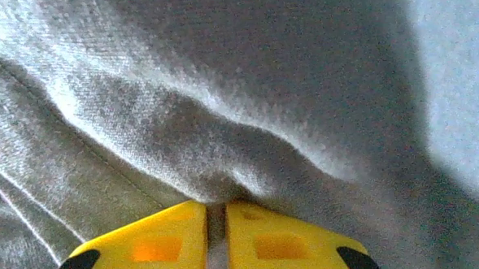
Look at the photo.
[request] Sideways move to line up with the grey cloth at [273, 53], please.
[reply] 12 millimeters to the right to line up with the grey cloth at [273, 53].
